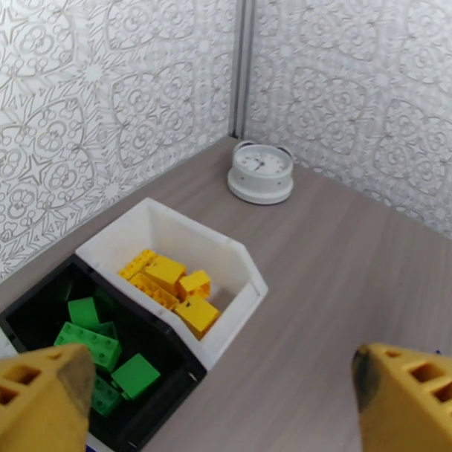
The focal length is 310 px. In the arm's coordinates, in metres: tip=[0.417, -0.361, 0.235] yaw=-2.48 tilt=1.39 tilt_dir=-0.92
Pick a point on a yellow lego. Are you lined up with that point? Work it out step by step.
Yellow lego: at (197, 283)
Spot straight below the gripper: (208, 451)
Gap right in the picture ≈ -0.014 m
Gap up in the picture ≈ 0.183 m
Picture right, in the arm's axes = (cos(yaw), sin(yaw)) = (cos(-2.48), sin(-2.48)) = (-0.789, -0.614)
Picture up, in the arm's axes = (-sin(yaw), cos(yaw)) = (0.614, -0.789)
Move = gap right × picture right + gap up × picture up = -0.014 × (-0.789, -0.614) + 0.183 × (0.614, -0.789) = (0.123, -0.136) m
New position = tip + move = (0.417, -0.361) + (0.123, -0.136) = (0.540, -0.497) m
Length of the move = √(0.123² + (-0.136)²) = 0.183 m
Lined up (within 0.02 m)? 0.183 ≥ 0.02, so no
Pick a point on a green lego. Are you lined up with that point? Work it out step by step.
Green lego: at (134, 375)
Spot straight below the gripper: (208, 451)
Gap right in the picture ≈ -0.070 m
Gap up in the picture ≈ 0.067 m
Picture right, in the arm's axes = (cos(yaw), sin(yaw)) = (cos(-2.48), sin(-2.48)) = (-0.789, -0.614)
Picture up, in the arm's axes = (-sin(yaw), cos(yaw)) = (0.614, -0.789)
Move = gap right × picture right + gap up × picture up = -0.070 × (-0.789, -0.614) + 0.067 × (0.614, -0.789) = (0.096, -0.010) m
New position = tip + move = (0.417, -0.361) + (0.096, -0.010) = (0.513, -0.371) m
Length of the move = √(0.096² + (-0.010)²) = 0.097 m
Lined up (within 0.02 m)? 0.097 ≥ 0.02, so no
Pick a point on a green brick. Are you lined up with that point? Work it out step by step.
Green brick: at (83, 311)
Spot straight below the gripper: (208, 451)
Gap right in the picture ≈ -0.139 m
Gap up in the picture ≈ 0.135 m
Picture right, in the arm's axes = (cos(yaw), sin(yaw)) = (cos(-2.48), sin(-2.48)) = (-0.789, -0.614)
Picture up, in the arm's axes = (-sin(yaw), cos(yaw)) = (0.614, -0.789)
Move = gap right × picture right + gap up × picture up = -0.139 × (-0.789, -0.614) + 0.135 × (0.614, -0.789) = (0.193, -0.021) m
New position = tip + move = (0.417, -0.361) + (0.193, -0.021) = (0.610, -0.382) m
Length of the move = √(0.193² + (-0.021)²) = 0.194 m
Lined up (within 0.02 m)? 0.194 ≥ 0.02, so no
